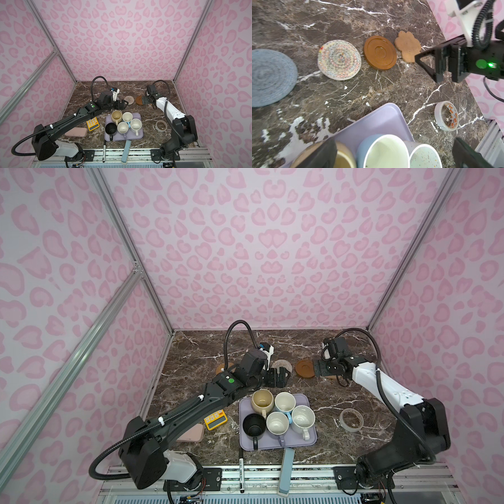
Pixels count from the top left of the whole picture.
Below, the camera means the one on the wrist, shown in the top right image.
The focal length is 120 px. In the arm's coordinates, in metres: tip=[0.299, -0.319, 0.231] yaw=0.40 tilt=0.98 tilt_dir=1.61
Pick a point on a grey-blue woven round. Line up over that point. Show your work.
Grey-blue woven round: at (259, 77)
Where the gripper would land: (345, 137)
Offset right in the picture ≈ -0.172 m
Offset up in the picture ≈ 0.100 m
Picture right, in the arm's axes = (cos(yaw), sin(yaw)) = (cos(0.40), sin(0.40)) = (0.921, 0.389)
Picture up, in the arm's axes = (-sin(yaw), cos(yaw)) = (-0.389, 0.921)
Move = offset right × picture right + offset up × picture up = -0.172 × (0.921, 0.389) + 0.100 × (-0.389, 0.921) = (-0.197, 0.025) m
Target = tip + move = (0.299, -0.319) + (-0.197, 0.025) = (0.102, -0.294) m
Distance to move = √((-0.197)² + 0.025²) = 0.199 m
Lined up already (within 0.02 m)? 0.199 ≥ 0.02, so no
